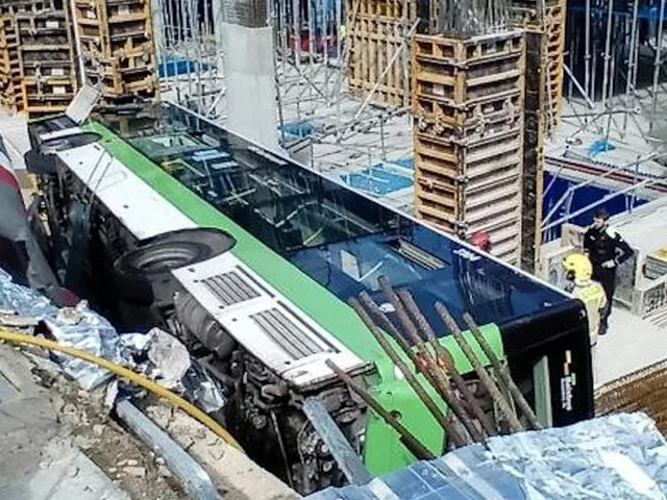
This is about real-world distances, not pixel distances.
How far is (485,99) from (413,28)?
554cm

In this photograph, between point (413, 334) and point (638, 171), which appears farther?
point (638, 171)

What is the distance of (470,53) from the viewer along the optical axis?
1089 cm

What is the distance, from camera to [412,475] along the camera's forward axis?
333cm

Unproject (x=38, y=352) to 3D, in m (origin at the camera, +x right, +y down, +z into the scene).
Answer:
(-1.39, 0.48, 4.82)

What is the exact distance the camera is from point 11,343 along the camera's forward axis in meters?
4.77

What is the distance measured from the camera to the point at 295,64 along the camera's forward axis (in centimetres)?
2271

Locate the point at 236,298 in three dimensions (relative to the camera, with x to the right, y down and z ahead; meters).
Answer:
(-0.63, 0.31, 6.54)

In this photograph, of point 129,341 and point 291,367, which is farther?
point 291,367

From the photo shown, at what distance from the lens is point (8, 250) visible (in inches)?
316

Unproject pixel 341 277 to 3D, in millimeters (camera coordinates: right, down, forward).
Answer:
(53, 187, 6854)

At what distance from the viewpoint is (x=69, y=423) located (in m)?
4.23

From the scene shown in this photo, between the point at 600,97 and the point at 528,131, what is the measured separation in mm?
10943

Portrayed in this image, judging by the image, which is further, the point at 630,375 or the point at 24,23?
the point at 24,23

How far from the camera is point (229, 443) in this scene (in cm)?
428

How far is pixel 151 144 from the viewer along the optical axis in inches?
416

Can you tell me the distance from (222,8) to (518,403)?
29.0ft

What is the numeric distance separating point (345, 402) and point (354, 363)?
0.22 m

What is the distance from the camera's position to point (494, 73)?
11.1 m

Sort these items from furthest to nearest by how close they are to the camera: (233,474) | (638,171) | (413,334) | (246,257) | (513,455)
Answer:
(638,171)
(246,257)
(413,334)
(233,474)
(513,455)

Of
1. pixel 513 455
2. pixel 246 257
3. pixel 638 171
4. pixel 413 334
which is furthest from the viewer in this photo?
pixel 638 171

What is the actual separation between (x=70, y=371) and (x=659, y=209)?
11.8 m

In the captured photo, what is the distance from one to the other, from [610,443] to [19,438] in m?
2.29
